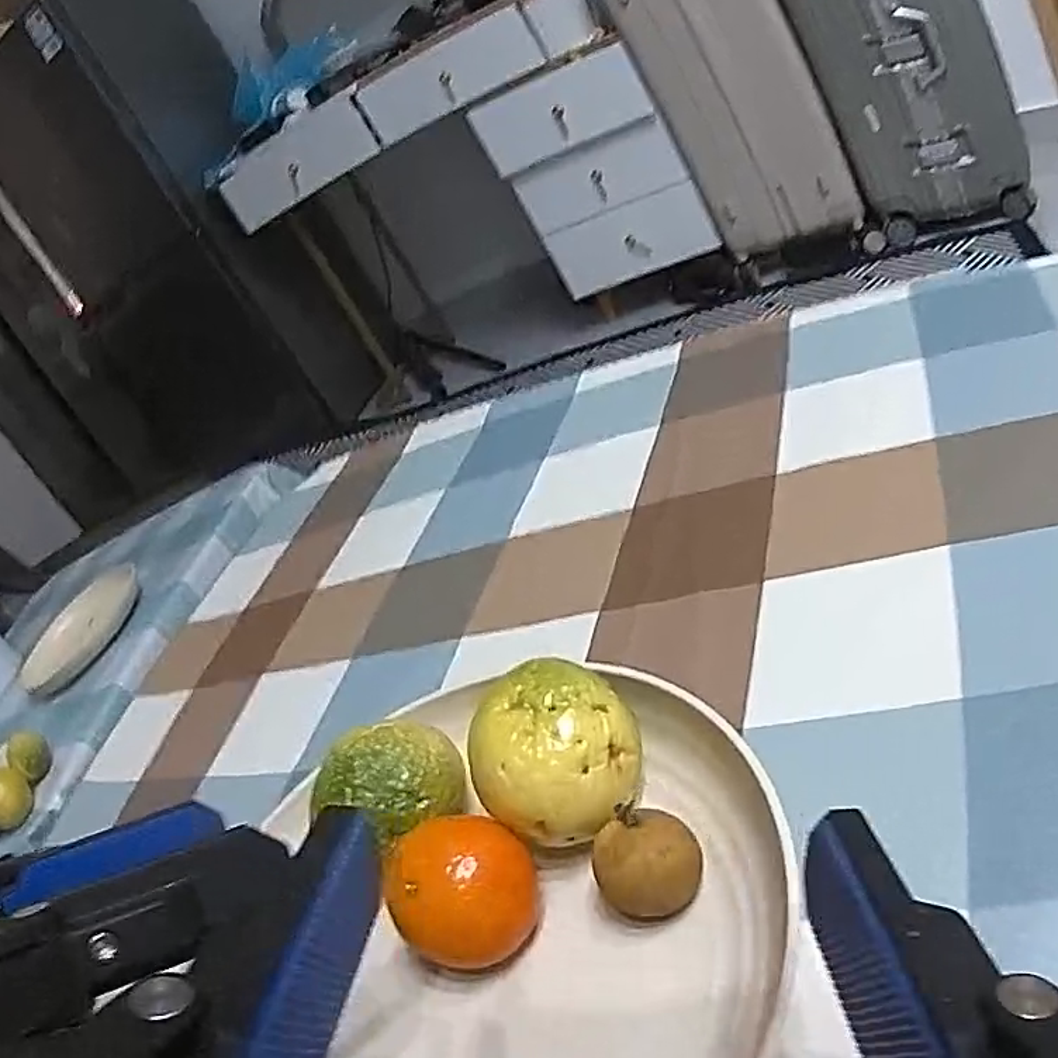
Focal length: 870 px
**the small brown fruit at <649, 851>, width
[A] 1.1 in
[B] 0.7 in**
[A]

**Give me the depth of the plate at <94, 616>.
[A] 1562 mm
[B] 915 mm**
[B]

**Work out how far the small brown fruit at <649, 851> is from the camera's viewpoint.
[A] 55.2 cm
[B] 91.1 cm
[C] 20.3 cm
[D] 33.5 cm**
[C]

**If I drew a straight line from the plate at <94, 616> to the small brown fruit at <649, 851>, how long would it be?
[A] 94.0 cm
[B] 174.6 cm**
[A]

